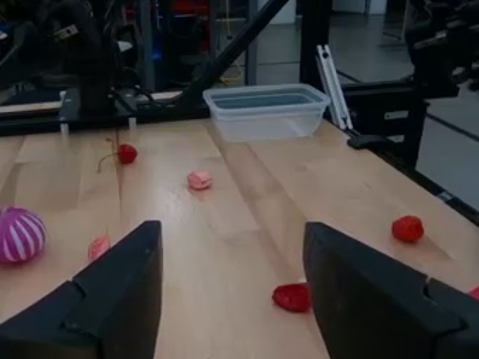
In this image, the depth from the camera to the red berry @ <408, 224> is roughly 41.5 cm.
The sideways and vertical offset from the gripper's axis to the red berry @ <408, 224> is 18.5 cm to the right and 13.5 cm down.
